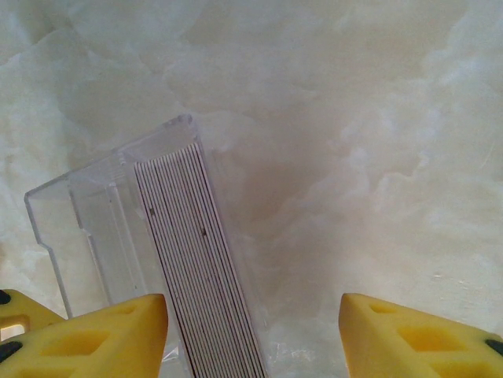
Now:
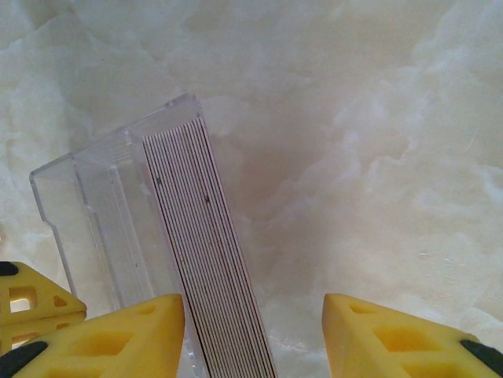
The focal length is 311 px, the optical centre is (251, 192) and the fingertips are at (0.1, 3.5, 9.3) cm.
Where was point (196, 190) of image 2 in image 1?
[191, 217]
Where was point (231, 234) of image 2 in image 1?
[227, 259]
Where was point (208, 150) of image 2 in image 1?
[204, 177]
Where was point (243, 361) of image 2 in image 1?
out of view
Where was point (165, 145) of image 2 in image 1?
[158, 173]
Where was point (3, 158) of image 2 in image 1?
[2, 174]
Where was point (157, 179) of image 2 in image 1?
[150, 209]
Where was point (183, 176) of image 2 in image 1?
[177, 205]
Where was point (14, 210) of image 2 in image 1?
[13, 227]
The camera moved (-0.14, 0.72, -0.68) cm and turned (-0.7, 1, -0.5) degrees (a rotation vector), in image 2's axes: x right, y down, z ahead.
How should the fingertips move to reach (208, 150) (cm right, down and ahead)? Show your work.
In image 1: (204, 177)
Lens distortion: small
Without the rotation = (204, 177) rotated by (0.7, -1, 0.5) degrees = (199, 173)
Disparity in y = 173 − 150 = 23 px
Pixels from centre = 173 − 192 = -19 px
Depth = (focal length × move down − pixels from centre × move ahead) / disparity = (311 × 0.72 − (-19) × (-0.68)) / 23 = (223.92 − 12.92) / 23 = 211 / 23 = 9.2 cm
Right of the camera = (x − centre x) × depth / focal length = (208 − 251) × 9.2 / 311 = -1.3 cm
Down from the camera = (y − centre y) × depth / focal length = (150 − 192) × 9.2 / 311 = -1.2 cm
Offset = (right, down, depth) − fingertips = (-1.3, -1.2, 9.2) − (0.1, 3.5, 9.3) = (-1.4, -4.7, -0.1) cm
Between the fingers? no
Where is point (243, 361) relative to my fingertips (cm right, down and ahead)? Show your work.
In image 1: out of view, so can't triangulate
Estimated depth ≈ 8.9 cm
Right of the camera = (x − centre x) × depth / focal length = (243 − 251) × 8.9 / 311 = -0.2 cm
Down from the camera = (y − centre y) × depth / focal length = (361 − 192) × 8.9 / 311 = 4.8 cm
Offset = (right, down, depth) − fingertips = (-0.2, 4.8, 8.9) − (0.1, 3.5, 9.3) = (-0.3, 1.3, -0.4) cm
Between the fingers? maybe
